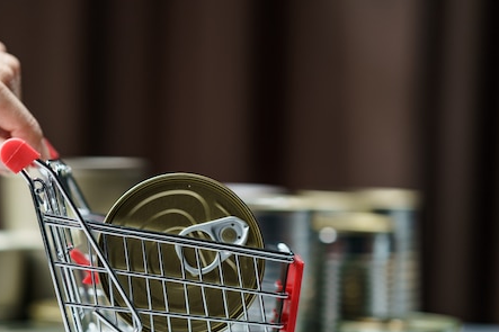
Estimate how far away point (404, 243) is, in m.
1.044
